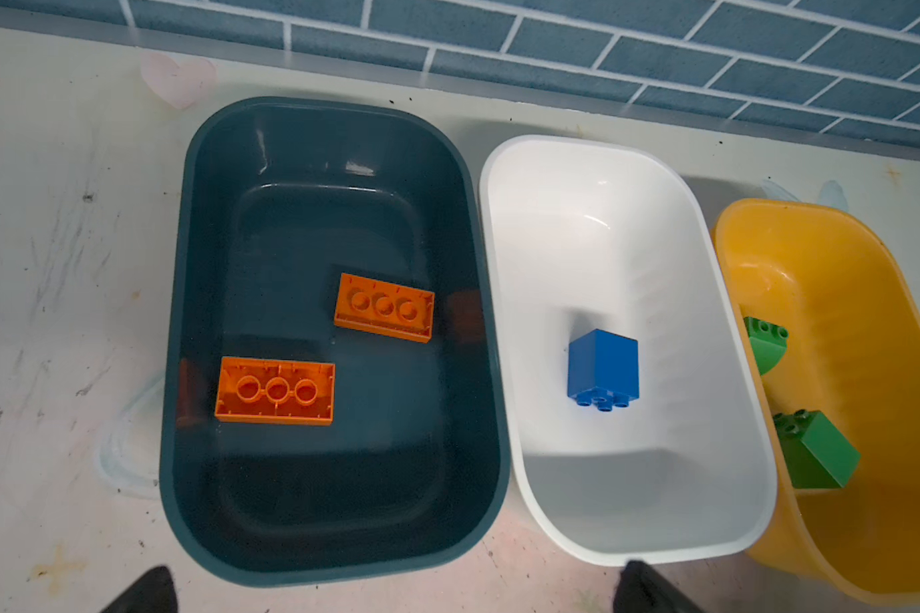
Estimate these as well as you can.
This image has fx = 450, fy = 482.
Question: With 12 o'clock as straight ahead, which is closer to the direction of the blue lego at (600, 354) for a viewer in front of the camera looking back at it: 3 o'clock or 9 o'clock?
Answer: 9 o'clock

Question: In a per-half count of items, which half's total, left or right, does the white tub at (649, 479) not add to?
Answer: left

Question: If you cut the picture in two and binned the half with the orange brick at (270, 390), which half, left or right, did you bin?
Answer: left

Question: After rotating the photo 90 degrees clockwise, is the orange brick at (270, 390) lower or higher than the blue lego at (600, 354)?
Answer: higher

